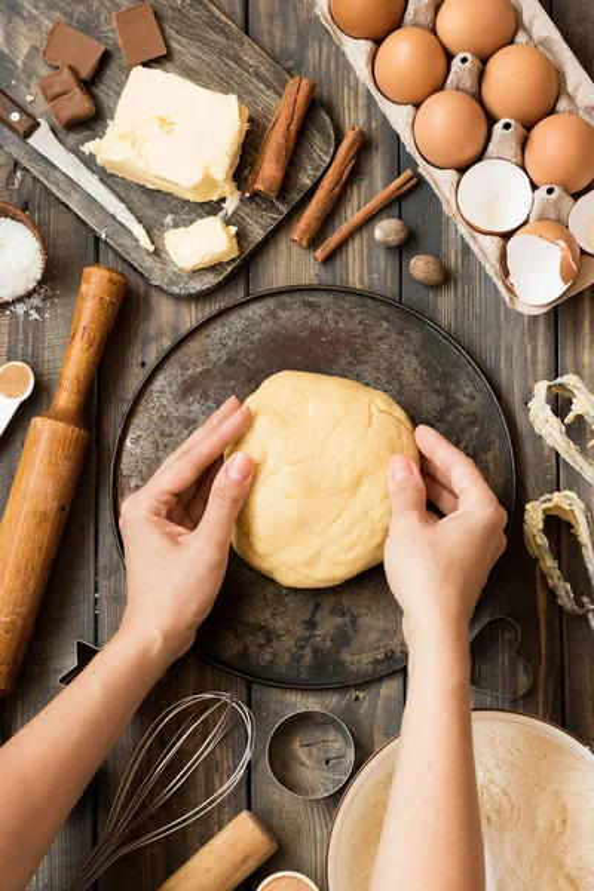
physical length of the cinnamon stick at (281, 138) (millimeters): 95
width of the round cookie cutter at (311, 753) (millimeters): 67
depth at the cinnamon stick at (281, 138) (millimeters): 1041
